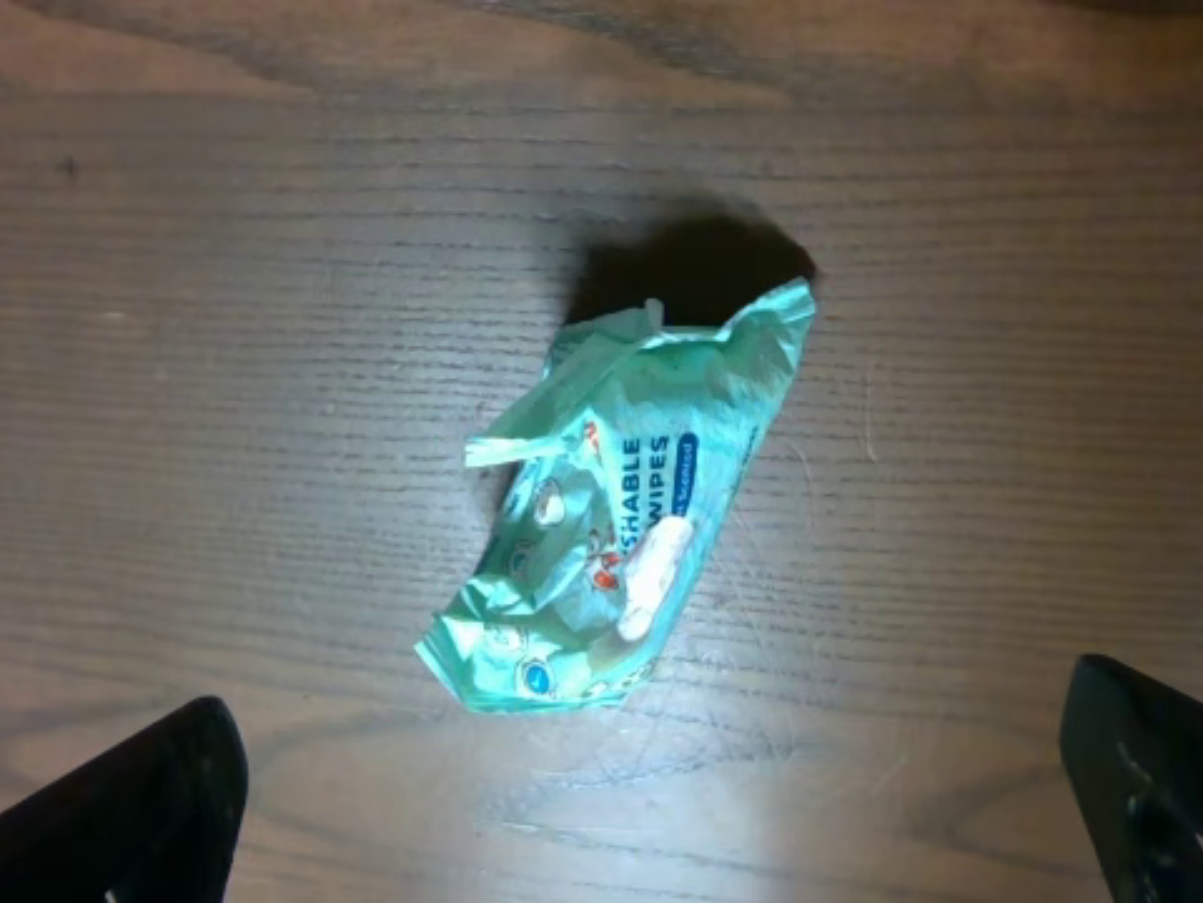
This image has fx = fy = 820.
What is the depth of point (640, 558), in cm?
17.2
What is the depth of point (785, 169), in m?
0.173
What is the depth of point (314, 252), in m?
0.190
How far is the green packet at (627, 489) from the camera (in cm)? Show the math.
Real size: about 5.3 cm
Opposite edges: (493, 426), (717, 532)
Size in pixels = sqrt((717 - 493)^2 + (532 - 426)^2) = 248 px
Distance = focal length * real size / size in pixels = 820 * 5.3 / 248 = 17.5 cm
